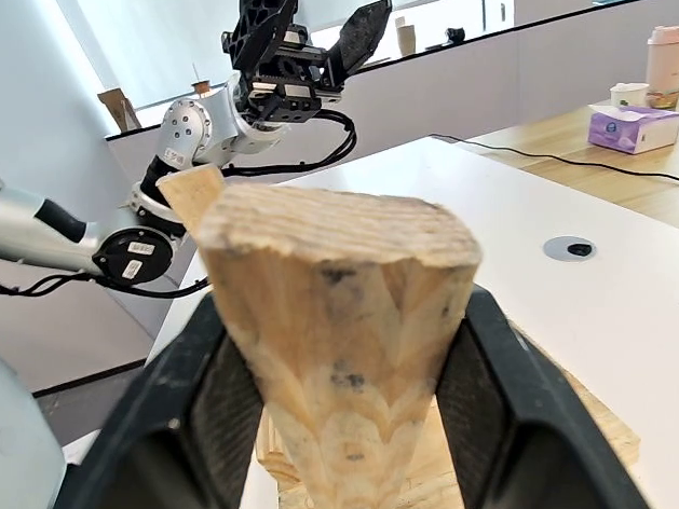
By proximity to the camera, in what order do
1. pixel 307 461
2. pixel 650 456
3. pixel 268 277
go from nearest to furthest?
pixel 268 277, pixel 307 461, pixel 650 456

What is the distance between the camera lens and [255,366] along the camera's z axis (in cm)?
6.8

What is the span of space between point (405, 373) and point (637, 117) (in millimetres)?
861

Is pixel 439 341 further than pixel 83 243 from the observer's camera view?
No

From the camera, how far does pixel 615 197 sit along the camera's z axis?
53.4cm

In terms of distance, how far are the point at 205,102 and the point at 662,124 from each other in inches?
31.63

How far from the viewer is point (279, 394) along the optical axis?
7.1cm

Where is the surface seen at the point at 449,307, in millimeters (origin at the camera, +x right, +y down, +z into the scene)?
(20, 10, 60)

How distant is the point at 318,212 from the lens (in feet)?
0.207

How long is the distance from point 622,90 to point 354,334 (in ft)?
3.476

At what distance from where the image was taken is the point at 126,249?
349 millimetres

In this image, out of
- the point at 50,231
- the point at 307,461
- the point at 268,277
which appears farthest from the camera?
the point at 50,231

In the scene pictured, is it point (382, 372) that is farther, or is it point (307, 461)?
point (307, 461)

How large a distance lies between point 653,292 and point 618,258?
0.068 m

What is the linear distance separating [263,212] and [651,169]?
0.784m

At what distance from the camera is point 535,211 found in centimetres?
53.2

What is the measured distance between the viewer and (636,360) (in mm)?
279

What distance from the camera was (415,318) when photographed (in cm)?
5.9

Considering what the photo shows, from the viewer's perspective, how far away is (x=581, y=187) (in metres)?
0.591

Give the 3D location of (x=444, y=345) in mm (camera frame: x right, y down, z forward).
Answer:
(21, 19, 66)

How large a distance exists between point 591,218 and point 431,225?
0.546 m

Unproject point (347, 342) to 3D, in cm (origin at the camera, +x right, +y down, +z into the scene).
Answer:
(0.1, 1.6, 6.0)

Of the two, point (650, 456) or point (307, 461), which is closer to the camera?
point (307, 461)
